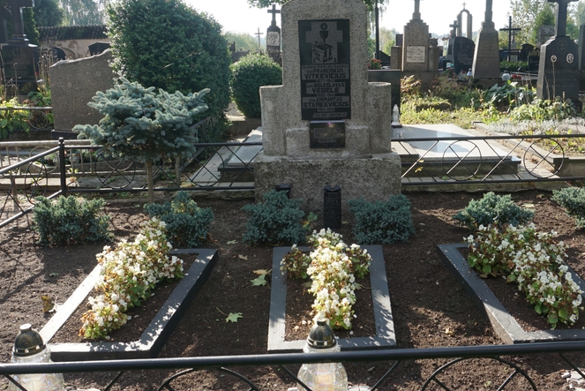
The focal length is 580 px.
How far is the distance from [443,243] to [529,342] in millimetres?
2258

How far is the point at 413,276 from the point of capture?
5395mm

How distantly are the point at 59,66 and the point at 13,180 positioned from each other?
519cm

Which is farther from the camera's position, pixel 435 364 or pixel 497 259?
pixel 497 259

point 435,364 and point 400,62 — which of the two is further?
point 400,62

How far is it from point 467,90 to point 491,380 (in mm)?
17088

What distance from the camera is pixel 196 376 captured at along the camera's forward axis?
4.00 meters

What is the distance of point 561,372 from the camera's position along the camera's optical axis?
3.71 m

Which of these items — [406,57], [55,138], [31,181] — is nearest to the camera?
[31,181]

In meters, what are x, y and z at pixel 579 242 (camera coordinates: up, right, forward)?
(-0.51, 3.15, 6.16)

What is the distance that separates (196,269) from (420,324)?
213 cm

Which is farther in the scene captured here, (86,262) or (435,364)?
(86,262)

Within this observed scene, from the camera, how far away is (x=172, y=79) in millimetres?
10218

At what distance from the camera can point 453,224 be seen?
6.76 meters

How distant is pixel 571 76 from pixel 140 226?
11.9 m

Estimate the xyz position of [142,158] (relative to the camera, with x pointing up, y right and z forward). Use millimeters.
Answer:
(438, -1754, 7003)

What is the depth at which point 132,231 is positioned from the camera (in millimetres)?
7053

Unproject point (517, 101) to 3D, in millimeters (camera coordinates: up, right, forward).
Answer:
(2435, 5851, 14695)

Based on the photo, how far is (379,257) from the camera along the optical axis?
553 centimetres

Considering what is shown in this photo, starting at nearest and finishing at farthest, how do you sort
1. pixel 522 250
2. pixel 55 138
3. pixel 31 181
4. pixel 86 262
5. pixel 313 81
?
pixel 522 250 < pixel 86 262 < pixel 313 81 < pixel 31 181 < pixel 55 138

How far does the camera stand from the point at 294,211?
6.35m

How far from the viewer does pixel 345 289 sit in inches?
175

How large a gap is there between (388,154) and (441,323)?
11.0ft
